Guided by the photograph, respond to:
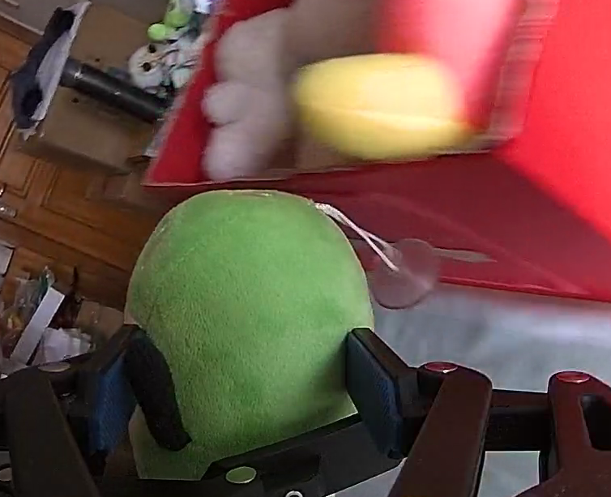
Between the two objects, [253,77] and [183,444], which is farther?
[253,77]

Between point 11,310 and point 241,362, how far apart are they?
2702 mm

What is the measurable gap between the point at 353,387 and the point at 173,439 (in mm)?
40

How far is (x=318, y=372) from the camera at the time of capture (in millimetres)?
130

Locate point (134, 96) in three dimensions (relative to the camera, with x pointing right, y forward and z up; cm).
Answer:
(-30.8, 103.6, 27.3)

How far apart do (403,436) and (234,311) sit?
0.154 ft

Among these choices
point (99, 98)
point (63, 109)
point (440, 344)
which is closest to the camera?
point (440, 344)

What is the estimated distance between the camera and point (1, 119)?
2333mm

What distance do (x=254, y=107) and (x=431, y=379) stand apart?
241mm

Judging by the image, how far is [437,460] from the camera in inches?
2.79

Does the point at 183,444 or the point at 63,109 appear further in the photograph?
the point at 63,109

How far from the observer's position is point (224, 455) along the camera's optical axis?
0.124 metres

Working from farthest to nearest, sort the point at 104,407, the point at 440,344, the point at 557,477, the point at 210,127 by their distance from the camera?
the point at 210,127 → the point at 440,344 → the point at 104,407 → the point at 557,477

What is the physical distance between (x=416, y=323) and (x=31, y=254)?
2.555 meters

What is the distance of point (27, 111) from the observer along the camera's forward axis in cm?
116.1

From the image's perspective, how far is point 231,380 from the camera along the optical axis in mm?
125

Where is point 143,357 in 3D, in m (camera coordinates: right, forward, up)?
(-0.033, 0.121, -0.023)

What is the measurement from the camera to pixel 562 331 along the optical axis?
0.234 meters

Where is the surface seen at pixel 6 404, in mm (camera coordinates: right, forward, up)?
(-44, 80, -24)

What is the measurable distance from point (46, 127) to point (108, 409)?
3.907 feet

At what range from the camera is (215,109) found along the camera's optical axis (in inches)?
12.43

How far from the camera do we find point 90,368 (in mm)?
101

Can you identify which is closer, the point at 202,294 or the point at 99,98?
the point at 202,294
